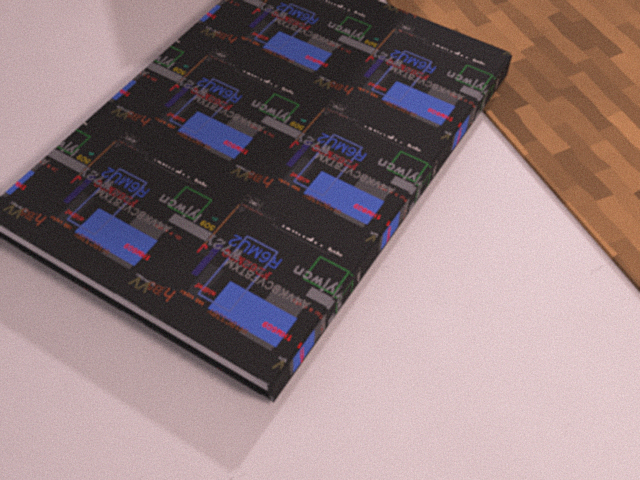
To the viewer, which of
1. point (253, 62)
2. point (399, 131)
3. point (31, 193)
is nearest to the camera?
point (31, 193)

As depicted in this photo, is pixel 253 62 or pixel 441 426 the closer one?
pixel 441 426

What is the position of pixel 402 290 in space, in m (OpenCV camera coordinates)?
(0.029, 0.018, 0.274)

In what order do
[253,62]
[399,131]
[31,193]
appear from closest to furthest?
[31,193] < [399,131] < [253,62]

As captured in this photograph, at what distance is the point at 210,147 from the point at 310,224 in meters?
0.052

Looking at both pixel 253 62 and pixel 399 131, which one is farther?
pixel 253 62

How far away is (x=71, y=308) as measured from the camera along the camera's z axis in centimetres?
26.8

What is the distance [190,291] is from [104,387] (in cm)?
4.1

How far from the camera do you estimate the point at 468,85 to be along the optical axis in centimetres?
31.6

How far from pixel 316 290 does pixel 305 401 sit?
36 millimetres

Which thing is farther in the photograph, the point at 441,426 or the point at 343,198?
the point at 343,198

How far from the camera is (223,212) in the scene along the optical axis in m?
0.276

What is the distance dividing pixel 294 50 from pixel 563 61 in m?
0.119

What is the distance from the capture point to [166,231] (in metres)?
0.271

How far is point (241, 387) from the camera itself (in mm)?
252

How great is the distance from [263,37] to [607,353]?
0.187 metres

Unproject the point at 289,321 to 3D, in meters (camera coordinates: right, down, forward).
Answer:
(-0.010, 0.026, 0.250)

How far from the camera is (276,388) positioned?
0.794ft

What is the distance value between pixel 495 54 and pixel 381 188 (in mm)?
90

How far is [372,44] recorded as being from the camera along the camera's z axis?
1.082 ft

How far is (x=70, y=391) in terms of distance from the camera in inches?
9.86

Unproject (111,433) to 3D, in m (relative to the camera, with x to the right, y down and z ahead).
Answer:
(-0.065, 0.060, 0.242)

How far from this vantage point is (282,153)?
0.293m
